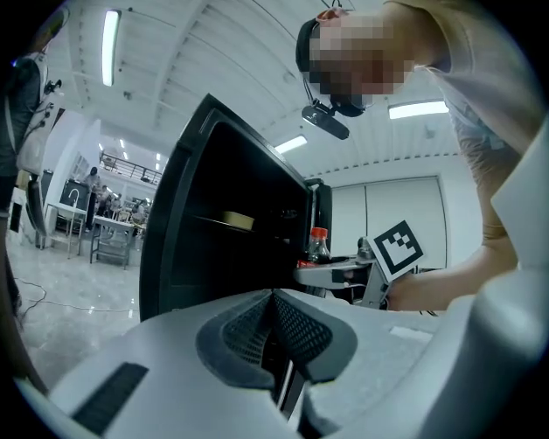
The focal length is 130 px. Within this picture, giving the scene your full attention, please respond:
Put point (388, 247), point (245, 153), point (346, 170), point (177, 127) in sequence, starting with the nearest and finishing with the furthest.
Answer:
point (388, 247) < point (245, 153) < point (177, 127) < point (346, 170)

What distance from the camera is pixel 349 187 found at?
315.9 cm

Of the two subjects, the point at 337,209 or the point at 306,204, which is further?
the point at 337,209

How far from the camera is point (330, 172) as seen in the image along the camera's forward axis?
3331mm

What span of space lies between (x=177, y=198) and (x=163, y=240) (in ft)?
0.160

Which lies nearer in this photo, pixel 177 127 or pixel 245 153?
pixel 245 153

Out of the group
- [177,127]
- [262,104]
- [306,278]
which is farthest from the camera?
[177,127]

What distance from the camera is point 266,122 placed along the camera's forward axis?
2.064 m

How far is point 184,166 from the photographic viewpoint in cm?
13.4

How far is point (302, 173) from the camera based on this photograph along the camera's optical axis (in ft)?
11.799

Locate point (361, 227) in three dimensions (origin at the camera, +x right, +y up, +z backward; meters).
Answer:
(2.064, -0.191, -2.806)

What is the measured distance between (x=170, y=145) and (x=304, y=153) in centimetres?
308.6

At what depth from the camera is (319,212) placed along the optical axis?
0.386m

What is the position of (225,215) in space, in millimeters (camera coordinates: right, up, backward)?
(-138, 11, -363)

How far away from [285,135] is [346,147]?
1283mm

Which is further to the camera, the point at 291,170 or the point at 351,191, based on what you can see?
the point at 351,191

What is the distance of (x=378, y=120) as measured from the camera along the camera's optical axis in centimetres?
154.2

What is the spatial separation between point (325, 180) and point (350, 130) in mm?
1585

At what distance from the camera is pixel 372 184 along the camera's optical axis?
2786mm

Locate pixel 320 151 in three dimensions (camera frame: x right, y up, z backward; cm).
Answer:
(100.1, 148.9, -263.4)

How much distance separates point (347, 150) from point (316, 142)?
2.302ft

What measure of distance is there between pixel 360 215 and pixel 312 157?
1.800m

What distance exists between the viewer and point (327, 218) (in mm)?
385
